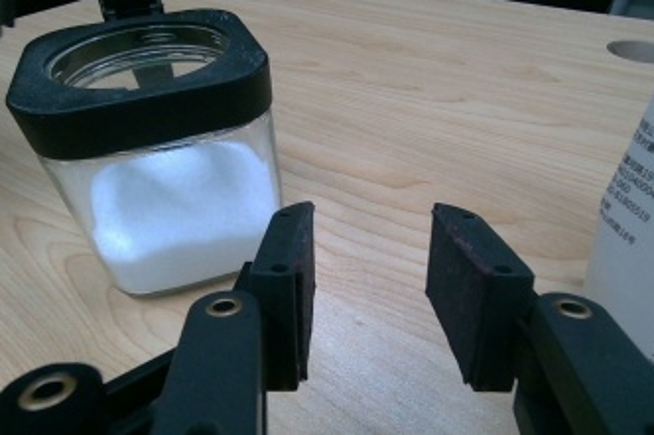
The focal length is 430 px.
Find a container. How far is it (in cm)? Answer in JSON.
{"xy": [140, 93], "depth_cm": 11.3}
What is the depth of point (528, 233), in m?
0.187
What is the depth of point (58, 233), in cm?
19.4
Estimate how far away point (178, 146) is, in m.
0.125
